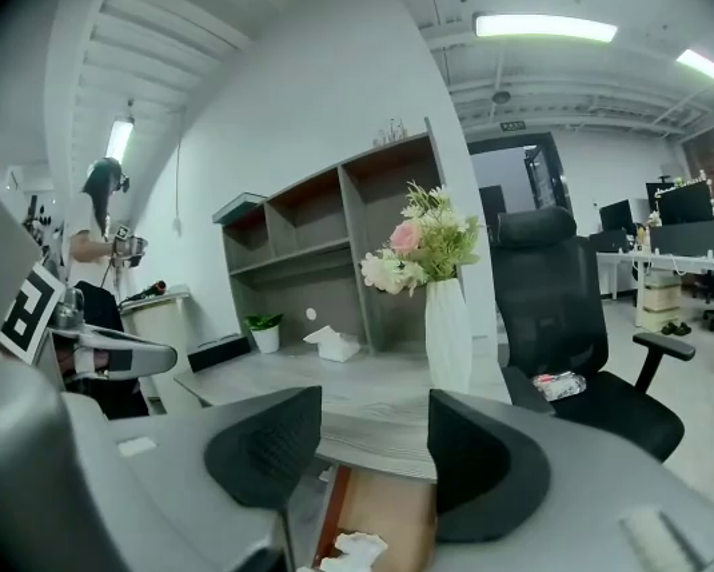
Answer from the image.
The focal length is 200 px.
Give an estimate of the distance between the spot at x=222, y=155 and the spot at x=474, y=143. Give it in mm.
~3040 millimeters

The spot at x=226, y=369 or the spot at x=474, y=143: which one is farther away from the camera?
the spot at x=474, y=143

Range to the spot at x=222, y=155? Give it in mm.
~948 millimeters

